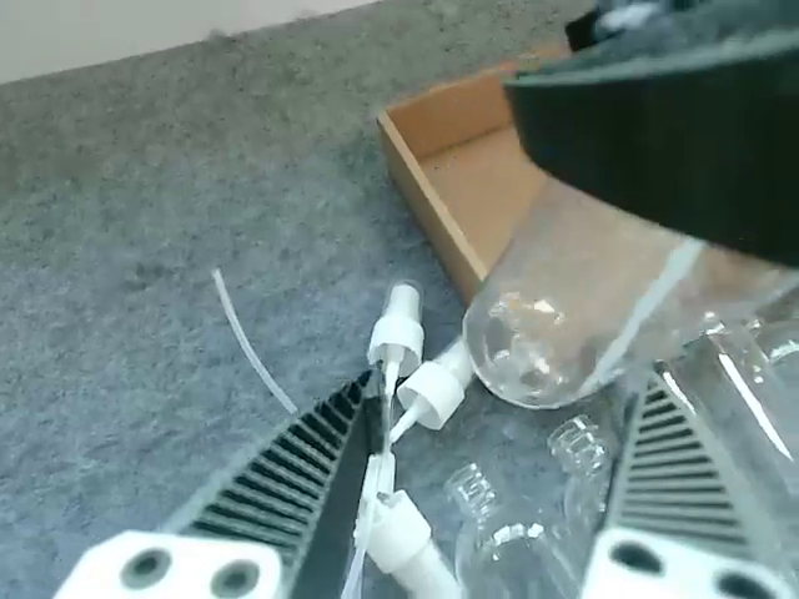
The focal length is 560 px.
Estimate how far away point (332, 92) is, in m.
0.355
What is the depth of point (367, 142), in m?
0.327
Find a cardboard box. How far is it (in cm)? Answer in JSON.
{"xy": [465, 175], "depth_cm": 30.4}
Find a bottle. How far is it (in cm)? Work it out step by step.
Location: (508, 554)
Endpoints: (457, 539), (552, 528)
Size in the image = √((552 - 457)² + (539 - 528)²) = 96 px
Actual size ≈ 3.5 cm
Depth = focal length · actual size / size in the image = 560 · 3.5 / 96 = 20.4 cm
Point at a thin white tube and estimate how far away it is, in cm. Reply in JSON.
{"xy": [242, 340], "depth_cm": 26.4}
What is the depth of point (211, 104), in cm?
36.0
